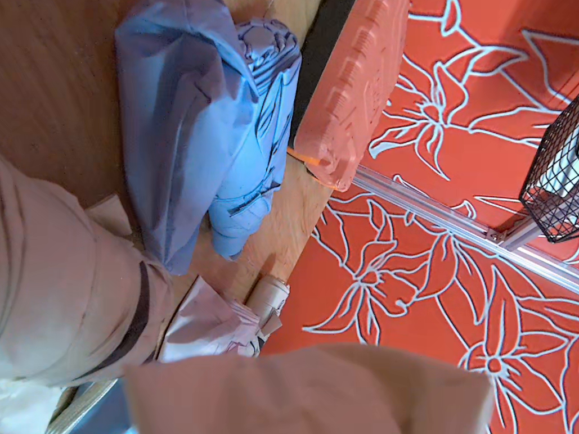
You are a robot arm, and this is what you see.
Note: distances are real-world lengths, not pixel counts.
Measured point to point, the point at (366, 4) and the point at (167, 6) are 22 cm apart.
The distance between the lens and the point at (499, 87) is 53 cm.
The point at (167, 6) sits 15 cm from the camera.
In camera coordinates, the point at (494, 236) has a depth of 83 cm.
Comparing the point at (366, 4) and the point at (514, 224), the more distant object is the point at (514, 224).
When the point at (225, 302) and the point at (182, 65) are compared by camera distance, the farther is the point at (225, 302).
